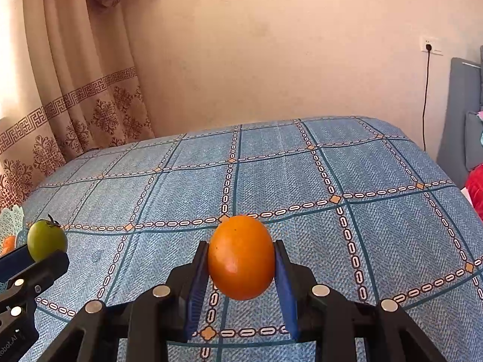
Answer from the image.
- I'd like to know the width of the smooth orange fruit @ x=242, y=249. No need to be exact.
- approximately 31 millimeters
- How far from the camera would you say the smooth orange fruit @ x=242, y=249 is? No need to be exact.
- approximately 102 millimeters
